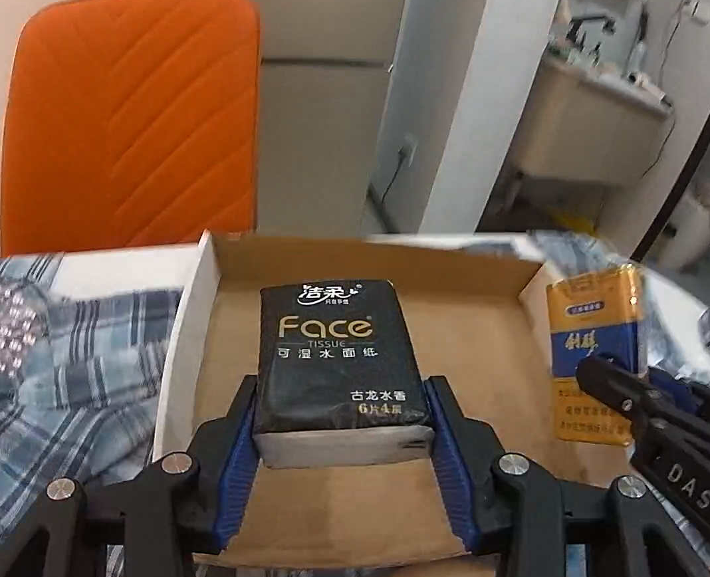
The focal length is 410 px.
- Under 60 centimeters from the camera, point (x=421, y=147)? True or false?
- False
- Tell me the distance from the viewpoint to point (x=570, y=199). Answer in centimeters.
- About 207.3 centimeters
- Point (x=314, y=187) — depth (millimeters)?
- About 1037 millimeters
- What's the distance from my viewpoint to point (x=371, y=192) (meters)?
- About 1.691 meters
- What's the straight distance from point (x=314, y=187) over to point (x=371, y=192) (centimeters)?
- About 69.1 centimeters
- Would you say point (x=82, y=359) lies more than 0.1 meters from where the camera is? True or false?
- True
